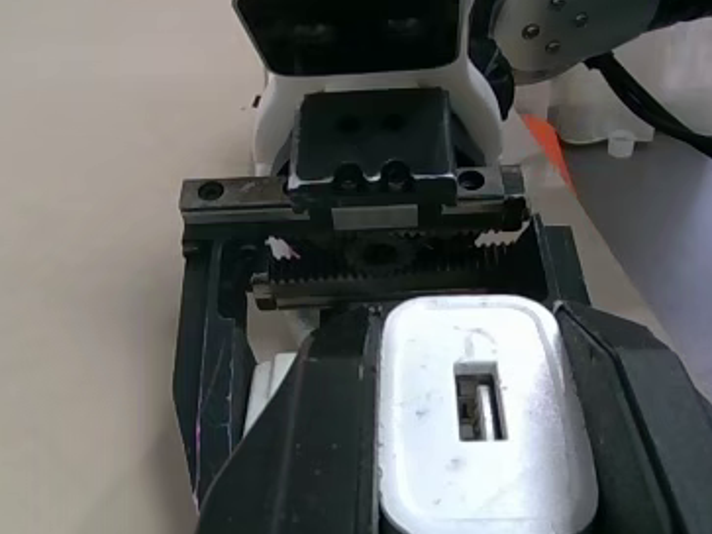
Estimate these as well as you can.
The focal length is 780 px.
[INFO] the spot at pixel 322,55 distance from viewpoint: 6.0 inches
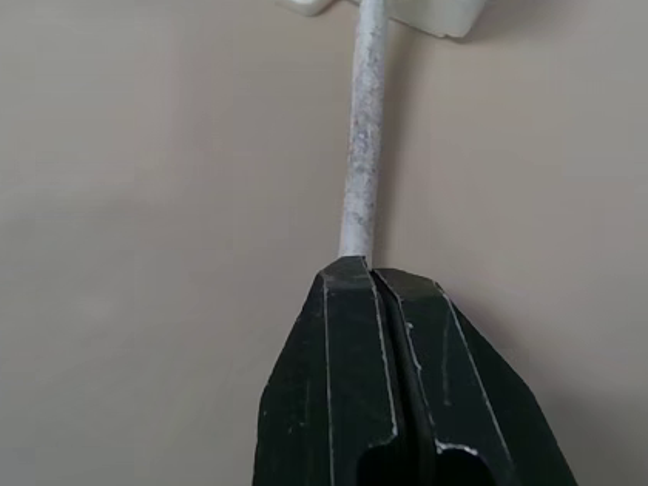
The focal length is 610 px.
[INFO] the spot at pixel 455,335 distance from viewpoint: 2.8 inches
